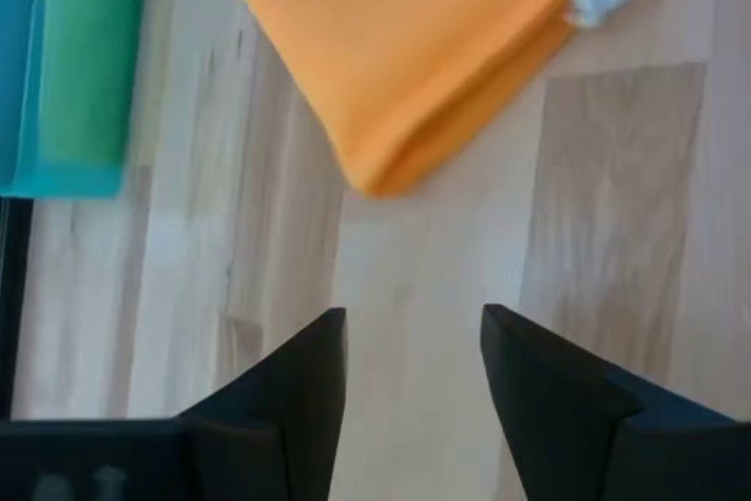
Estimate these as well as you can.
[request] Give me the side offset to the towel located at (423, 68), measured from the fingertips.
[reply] right: 1.1 cm
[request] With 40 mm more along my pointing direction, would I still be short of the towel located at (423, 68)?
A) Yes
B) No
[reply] A
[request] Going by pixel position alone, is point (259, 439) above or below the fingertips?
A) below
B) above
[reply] A
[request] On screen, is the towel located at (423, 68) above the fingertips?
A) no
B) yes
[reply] B
